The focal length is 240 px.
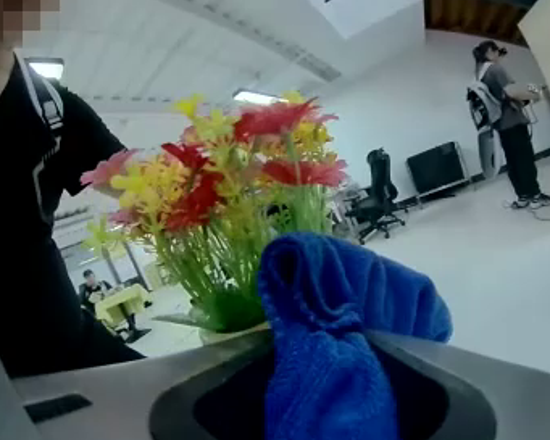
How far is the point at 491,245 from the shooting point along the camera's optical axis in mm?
1407

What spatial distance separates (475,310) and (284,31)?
11.138ft

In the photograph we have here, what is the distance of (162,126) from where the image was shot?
12.343 feet

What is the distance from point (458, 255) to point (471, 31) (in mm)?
3801

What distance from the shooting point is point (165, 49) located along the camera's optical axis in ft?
7.586

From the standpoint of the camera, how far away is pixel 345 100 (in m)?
3.888

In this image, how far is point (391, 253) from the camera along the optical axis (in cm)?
222.7

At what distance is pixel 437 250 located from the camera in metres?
1.812

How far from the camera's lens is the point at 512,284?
0.949 meters

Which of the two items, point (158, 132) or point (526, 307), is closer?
point (526, 307)

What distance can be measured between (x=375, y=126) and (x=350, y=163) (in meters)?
0.778

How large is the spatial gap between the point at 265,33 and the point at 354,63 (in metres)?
1.493

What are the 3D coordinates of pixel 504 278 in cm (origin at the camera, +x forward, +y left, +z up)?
(103.7, -134.4, -36.8)

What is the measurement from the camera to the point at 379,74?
136.26 inches

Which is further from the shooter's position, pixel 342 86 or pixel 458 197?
pixel 342 86

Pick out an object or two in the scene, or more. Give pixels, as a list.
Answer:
- flowers (225,192)
- blue cloth (326,403)

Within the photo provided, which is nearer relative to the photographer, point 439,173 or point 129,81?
point 129,81

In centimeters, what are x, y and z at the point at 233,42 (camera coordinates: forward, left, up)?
(260.0, 58.9, 212.3)
